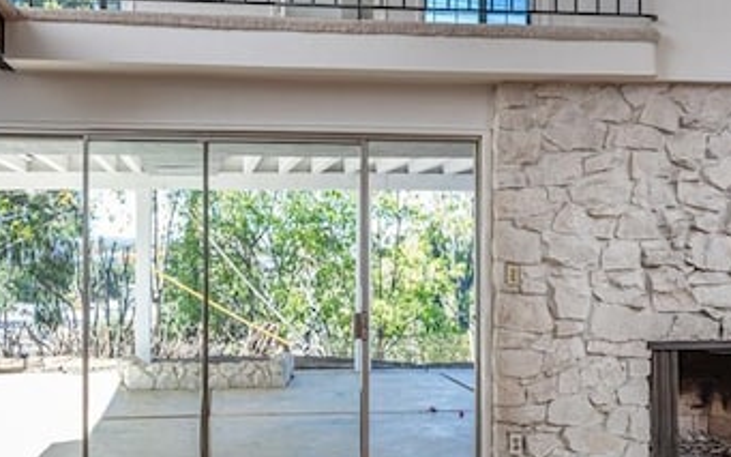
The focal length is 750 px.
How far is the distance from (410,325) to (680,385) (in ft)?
5.68

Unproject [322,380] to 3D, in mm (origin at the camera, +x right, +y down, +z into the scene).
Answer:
(-268, 938, 4560)

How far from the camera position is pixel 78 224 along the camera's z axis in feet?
14.5

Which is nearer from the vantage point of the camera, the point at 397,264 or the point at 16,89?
the point at 16,89

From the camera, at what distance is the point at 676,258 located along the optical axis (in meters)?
4.73

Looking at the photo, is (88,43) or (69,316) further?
(69,316)

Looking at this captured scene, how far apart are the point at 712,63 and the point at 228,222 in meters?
2.95

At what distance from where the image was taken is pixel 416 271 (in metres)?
5.21

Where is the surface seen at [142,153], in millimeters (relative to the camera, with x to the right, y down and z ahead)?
(-1309, -437, 4350)

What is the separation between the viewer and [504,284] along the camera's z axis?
4.57m

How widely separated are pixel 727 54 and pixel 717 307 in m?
1.47

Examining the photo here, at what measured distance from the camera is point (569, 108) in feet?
15.3

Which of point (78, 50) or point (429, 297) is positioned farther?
point (429, 297)

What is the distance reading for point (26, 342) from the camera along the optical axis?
15.4 ft

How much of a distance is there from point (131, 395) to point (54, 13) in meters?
2.13

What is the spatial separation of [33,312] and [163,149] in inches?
54.9

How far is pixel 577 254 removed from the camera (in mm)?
4635

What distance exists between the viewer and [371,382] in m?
4.80

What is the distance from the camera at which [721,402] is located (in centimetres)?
490

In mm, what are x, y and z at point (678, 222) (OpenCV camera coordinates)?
(1842, -19, 4752)

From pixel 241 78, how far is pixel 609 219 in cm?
232
